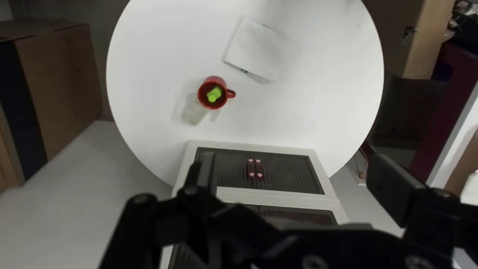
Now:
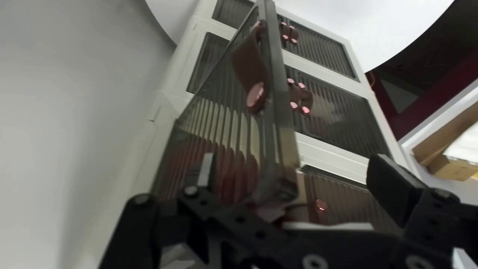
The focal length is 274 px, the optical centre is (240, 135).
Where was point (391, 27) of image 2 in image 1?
[342, 131]
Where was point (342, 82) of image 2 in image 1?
[305, 201]
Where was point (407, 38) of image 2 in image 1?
[359, 135]
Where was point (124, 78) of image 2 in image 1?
hidden
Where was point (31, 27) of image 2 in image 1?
[69, 210]
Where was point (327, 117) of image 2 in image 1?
hidden
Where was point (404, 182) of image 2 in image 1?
on the gripper
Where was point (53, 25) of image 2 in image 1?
[85, 203]
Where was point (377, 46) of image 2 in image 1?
[338, 147]
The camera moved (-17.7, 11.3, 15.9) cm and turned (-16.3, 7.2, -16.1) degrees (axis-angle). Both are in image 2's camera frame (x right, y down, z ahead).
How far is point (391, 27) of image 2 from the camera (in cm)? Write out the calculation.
In image 1: (342, 131)
Lens distortion: small
Corrected for the turn = (342, 131) rotated by (16.3, -7.2, 16.1) degrees = (315, 77)
Parallax in x = 315 − 391 = -76 px
Pixels from centre = 315 − 240 = 75 px
Depth = (focal length × move right − pixels from centre × move ahead) / parallax = (274 × (-17.7) − 75 × 15.9) / (-76) = (-4849.8 − 1192.5) / (-76) = -6042.3 / (-76) = 79.5 cm
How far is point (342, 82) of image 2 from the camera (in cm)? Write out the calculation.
In image 1: (305, 201)
Lens distortion: small
Corrected for the turn = (305, 201) rotated by (16.3, -7.2, 16.1) degrees = (259, 132)
Parallax in x = 259 − 342 = -83 px
Pixels from centre = 259 − 240 = 19 px
Depth = (focal length × move right − pixels from centre × move ahead) / parallax = (274 × (-17.7) − 19 × 15.9) / (-83) = (-4849.8 − 302.1) / (-83) = -5151.9 / (-83) = 62.1 cm
